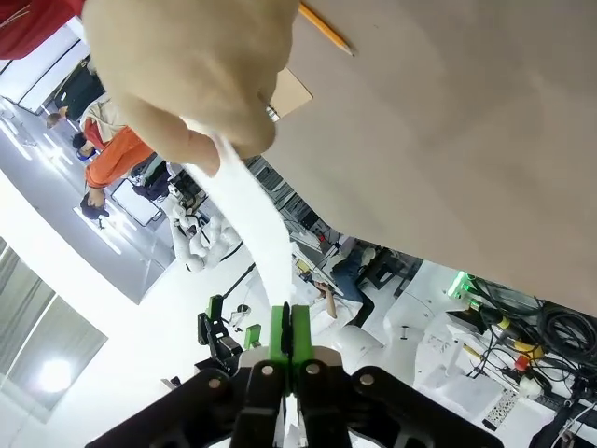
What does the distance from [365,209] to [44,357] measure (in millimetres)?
5164

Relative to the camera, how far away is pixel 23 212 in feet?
10.395

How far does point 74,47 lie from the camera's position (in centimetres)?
382.1

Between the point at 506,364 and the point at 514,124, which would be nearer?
the point at 514,124

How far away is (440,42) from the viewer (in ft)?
0.650

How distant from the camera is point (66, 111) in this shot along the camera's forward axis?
3388 millimetres

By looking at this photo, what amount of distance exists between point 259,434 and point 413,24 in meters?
0.254

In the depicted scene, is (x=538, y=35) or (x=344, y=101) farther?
(x=344, y=101)

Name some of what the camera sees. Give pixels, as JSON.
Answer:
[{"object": "paper", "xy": [250, 213]}]

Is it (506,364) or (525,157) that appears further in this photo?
(506,364)

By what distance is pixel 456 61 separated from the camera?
20.1 cm

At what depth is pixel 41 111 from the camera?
4236 mm

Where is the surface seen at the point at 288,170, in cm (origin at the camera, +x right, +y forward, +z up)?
(-2.3, 76.1, 14.0)

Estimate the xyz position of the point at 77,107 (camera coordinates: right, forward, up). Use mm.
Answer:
(-2807, 3441, 1572)

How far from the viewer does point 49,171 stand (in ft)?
13.779

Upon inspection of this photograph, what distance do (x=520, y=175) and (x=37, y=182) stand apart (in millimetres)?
5194

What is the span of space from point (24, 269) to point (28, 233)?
617 millimetres

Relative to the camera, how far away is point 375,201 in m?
0.534
